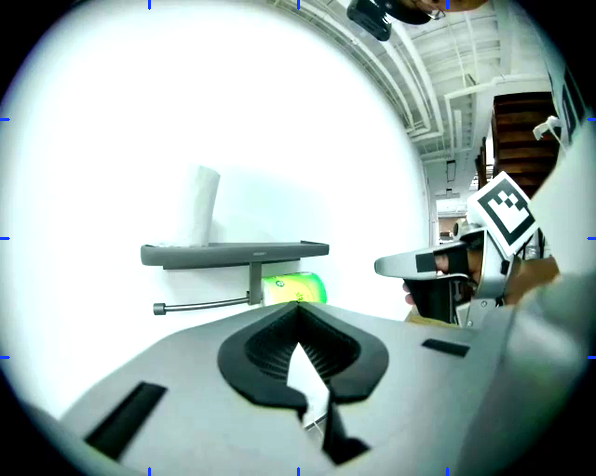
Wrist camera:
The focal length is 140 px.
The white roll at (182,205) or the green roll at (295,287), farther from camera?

The green roll

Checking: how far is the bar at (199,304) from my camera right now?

6.2 inches

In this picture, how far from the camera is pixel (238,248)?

6.5 inches

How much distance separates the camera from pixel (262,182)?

10.8 inches

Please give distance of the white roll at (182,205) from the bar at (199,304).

5.1 inches

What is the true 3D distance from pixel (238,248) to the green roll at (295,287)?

4.0 inches

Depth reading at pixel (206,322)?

8.6 inches

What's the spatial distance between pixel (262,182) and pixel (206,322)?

11.9 inches

